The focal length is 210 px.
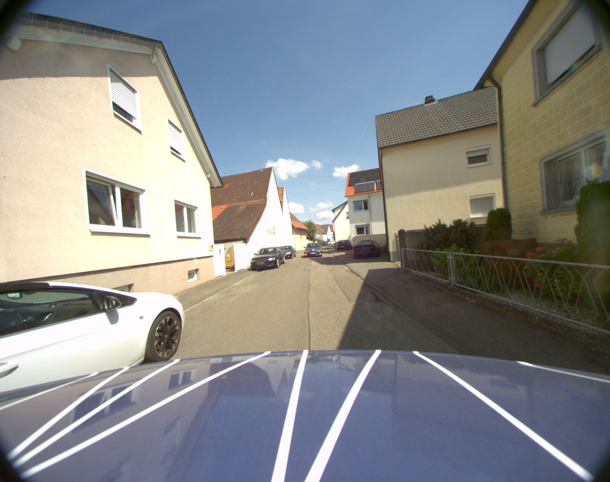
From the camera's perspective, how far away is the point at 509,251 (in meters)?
5.06

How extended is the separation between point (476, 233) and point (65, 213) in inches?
442

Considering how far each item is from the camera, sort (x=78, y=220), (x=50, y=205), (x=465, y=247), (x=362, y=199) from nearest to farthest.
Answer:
1. (x=50, y=205)
2. (x=78, y=220)
3. (x=465, y=247)
4. (x=362, y=199)

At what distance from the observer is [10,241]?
354 cm

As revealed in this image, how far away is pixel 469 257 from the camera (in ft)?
23.4

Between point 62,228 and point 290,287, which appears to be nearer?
point 62,228

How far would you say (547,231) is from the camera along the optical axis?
5.49m

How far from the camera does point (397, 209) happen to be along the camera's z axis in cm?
1206

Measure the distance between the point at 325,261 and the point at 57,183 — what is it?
14830mm

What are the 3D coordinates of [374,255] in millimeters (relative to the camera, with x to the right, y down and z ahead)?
(4833, 891, 15207)

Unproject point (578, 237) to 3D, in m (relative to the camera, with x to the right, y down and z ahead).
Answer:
(4.51, -0.10, 3.55)

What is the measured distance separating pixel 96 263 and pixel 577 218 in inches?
373

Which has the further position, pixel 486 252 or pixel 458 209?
pixel 458 209

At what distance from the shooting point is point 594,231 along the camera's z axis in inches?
131

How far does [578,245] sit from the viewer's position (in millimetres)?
3528

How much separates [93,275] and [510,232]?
1069cm

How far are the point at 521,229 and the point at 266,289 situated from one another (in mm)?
8490

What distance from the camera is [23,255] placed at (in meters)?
3.70

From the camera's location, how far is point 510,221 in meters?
6.02

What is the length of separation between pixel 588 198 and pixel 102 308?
7.07 m

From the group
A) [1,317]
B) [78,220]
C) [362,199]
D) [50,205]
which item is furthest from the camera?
[362,199]

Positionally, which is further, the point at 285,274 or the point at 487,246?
the point at 285,274

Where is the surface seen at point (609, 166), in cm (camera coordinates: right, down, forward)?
(557, -142, 394)
